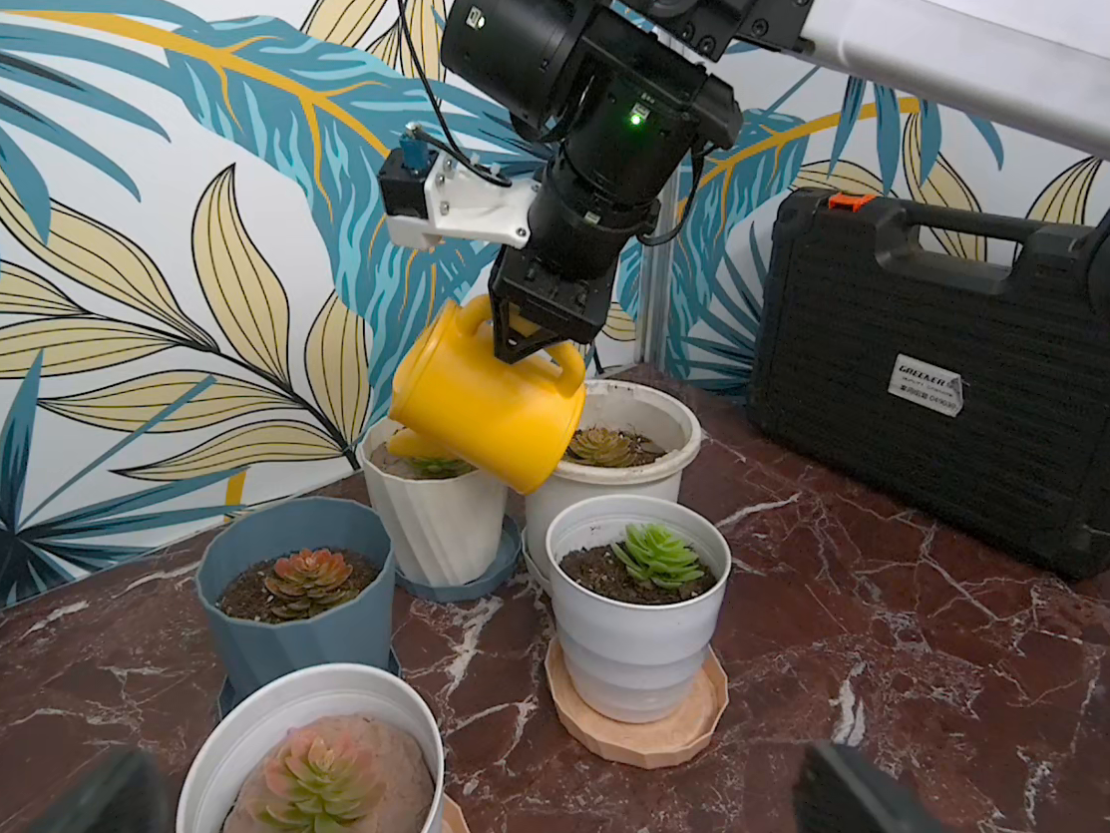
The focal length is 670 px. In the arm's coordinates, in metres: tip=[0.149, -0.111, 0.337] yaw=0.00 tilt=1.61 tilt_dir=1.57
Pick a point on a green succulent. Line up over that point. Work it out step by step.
Green succulent: at (321, 780)
Going straight down, the gripper lands: below the image
Error right in the image ≈ -0.077 m
Error up in the image ≈ 0.164 m
Image right, in the arm's axes = (cos(yaw), sin(yaw)) = (cos(0.00), sin(0.00)) = (1.000, 0.000)
Image up, in the arm's axes = (-sin(yaw), cos(yaw)) = (0.000, 1.000)
Move = error right · image right + error up · image up = -0.077 · (1.000, 0.000) + 0.164 · (0.000, 1.000) = (-0.077, 0.164) m
Goal = tip + move = (0.149, -0.111) + (-0.077, 0.164) = (0.072, 0.053) m
Length of the move = √((-0.077)² + 0.164²) = 0.181 m
Lined up before moving (within 0.02 m)? 0.181 ≥ 0.02, so no
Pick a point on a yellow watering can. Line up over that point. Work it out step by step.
Yellow watering can: at (501, 414)
Going straight down, the gripper lands: below the image
Error right in the image ≈ 0.016 m
Error up in the image ≈ 0.352 m
Image right, in the arm's axes = (cos(yaw), sin(yaw)) = (cos(0.00), sin(0.00)) = (1.000, 0.000)
Image up, in the arm's axes = (-sin(yaw), cos(yaw)) = (0.000, 1.000)
Move = error right · image right + error up · image up = 0.016 · (1.000, 0.000) + 0.352 · (0.000, 1.000) = (0.016, 0.352) m
Goal = tip + move = (0.149, -0.111) + (0.016, 0.352) = (0.165, 0.241) m
Length of the move = √(0.016² + 0.352²) = 0.352 m
Lined up before moving (within 0.02 m)? 0.352 ≥ 0.02, so no
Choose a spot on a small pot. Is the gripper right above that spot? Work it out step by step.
Small pot: at (633, 647)
Going straight down, the gripper lands: below the image
Error right in the image ≈ 0.104 m
Error up in the image ≈ 0.273 m
Image right, in the arm's axes = (cos(yaw), sin(yaw)) = (cos(0.00), sin(0.00)) = (1.000, 0.000)
Image up, in the arm's axes = (-sin(yaw), cos(yaw)) = (0.000, 1.000)
Move = error right · image right + error up · image up = 0.104 · (1.000, 0.000) + 0.273 · (0.000, 1.000) = (0.104, 0.273) m
Goal = tip + move = (0.149, -0.111) + (0.104, 0.273) = (0.253, 0.162) m
Length of the move = √(0.104² + 0.273²) = 0.292 m
Lined up (within 0.02 m)? 0.292 ≥ 0.02, so no
